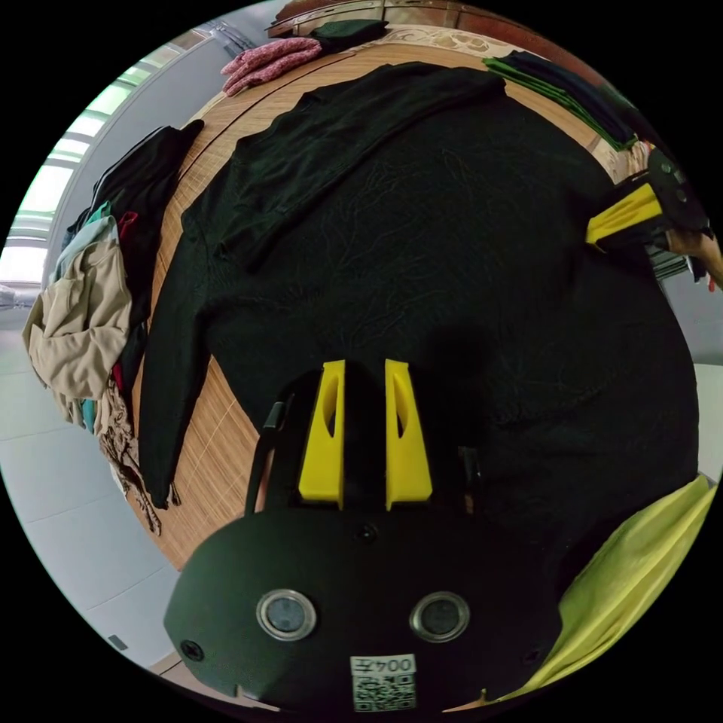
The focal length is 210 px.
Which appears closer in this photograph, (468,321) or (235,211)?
(468,321)

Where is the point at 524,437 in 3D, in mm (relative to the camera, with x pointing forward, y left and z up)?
(159, -151, -66)

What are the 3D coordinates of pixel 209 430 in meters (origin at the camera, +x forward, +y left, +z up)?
(0.268, 0.238, -0.096)

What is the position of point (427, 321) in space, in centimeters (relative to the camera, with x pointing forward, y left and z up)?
(17.7, -5.5, 4.1)

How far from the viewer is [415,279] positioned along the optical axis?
0.177 meters

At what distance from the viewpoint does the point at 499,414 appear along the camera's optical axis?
16.5 centimetres

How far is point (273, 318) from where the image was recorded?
0.716ft

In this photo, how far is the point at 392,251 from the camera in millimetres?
180

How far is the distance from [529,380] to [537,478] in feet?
0.350

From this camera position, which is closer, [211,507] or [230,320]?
[230,320]

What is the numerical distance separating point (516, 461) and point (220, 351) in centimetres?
36.7

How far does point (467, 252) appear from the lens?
0.535ft

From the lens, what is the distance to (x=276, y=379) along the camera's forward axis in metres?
0.221

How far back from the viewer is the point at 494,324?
16.2cm

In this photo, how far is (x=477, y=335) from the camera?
16.6cm

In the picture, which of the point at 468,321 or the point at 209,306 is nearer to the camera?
the point at 468,321

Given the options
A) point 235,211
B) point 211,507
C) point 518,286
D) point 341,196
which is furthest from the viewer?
point 211,507

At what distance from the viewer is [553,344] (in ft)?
0.485

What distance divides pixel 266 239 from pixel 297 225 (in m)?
0.044

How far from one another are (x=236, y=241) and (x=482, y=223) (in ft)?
0.946

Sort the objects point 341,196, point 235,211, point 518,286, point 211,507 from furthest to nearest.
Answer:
point 211,507 > point 235,211 > point 341,196 > point 518,286

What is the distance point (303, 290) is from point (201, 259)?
0.706 feet

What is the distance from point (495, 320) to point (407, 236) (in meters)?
0.111
